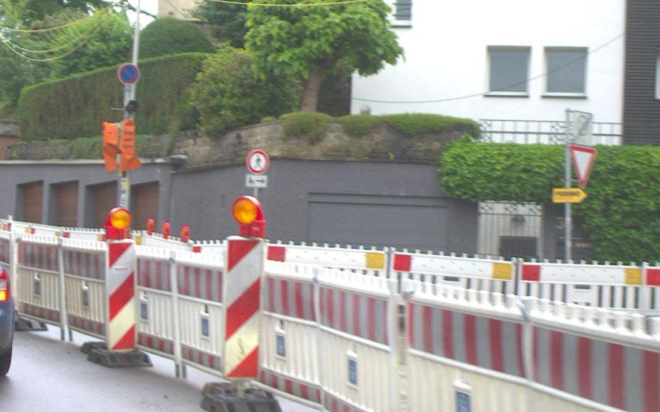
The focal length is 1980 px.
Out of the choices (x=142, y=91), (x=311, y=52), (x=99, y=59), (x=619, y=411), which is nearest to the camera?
(x=619, y=411)

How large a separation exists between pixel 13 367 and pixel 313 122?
66.7 feet

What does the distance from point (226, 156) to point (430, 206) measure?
537 cm

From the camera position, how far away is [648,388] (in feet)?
24.5

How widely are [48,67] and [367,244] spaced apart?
82.5 ft

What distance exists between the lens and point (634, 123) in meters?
38.5

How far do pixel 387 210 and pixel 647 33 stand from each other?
6544 millimetres

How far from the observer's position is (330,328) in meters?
13.2

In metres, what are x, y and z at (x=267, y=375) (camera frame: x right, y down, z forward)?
(-0.46, 1.23, 14.40)

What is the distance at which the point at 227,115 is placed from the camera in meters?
39.6

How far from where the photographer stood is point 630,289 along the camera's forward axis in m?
35.3

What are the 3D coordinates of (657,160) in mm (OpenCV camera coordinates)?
(5796, -798, 35309)

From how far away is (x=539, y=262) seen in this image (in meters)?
33.8

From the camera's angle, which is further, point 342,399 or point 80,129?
point 80,129

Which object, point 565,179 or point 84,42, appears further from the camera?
point 84,42

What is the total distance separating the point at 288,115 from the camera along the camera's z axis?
1478 inches

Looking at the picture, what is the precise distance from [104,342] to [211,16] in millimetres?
37915

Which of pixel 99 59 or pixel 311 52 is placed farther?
pixel 99 59

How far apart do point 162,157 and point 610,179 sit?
10887 millimetres

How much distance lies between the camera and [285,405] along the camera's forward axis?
14.2 meters

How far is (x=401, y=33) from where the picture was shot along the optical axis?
3714 cm

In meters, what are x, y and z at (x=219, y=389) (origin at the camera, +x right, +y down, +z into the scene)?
(-0.85, 1.41, 15.27)

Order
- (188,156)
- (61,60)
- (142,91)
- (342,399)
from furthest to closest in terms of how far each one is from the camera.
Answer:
(61,60)
(142,91)
(188,156)
(342,399)
